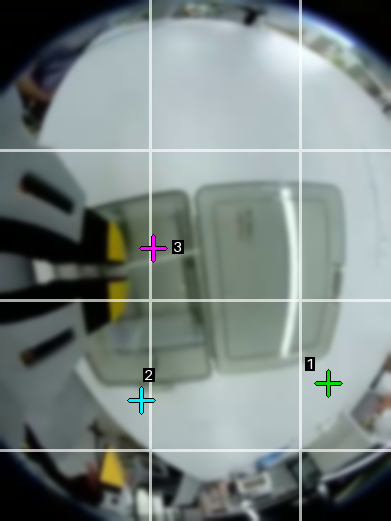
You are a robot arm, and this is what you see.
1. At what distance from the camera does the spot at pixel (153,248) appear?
156 millimetres
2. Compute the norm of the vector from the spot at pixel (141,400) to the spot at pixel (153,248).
229 millimetres
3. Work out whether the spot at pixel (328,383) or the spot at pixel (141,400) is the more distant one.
The spot at pixel (328,383)
